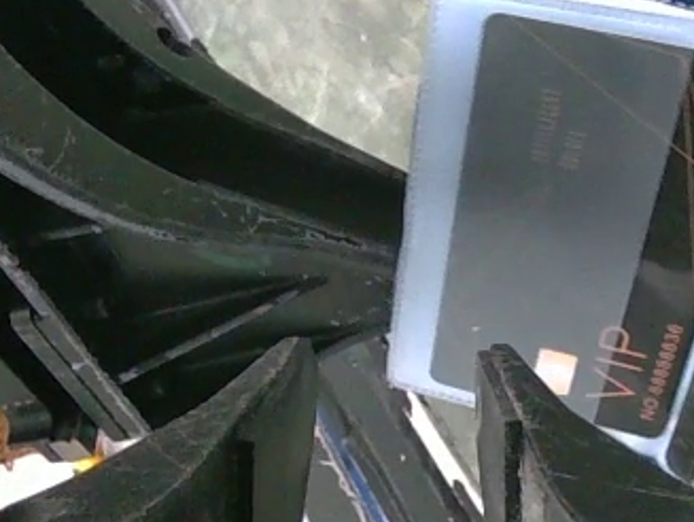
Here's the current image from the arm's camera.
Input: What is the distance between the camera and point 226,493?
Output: 0.092 metres
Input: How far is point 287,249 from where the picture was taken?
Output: 0.176 metres
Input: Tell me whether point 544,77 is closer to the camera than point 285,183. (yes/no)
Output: yes
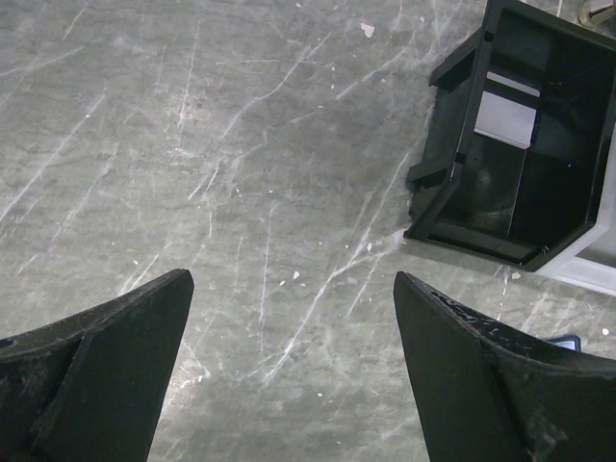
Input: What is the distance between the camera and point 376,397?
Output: 0.322 metres
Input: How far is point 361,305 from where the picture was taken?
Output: 0.321 metres
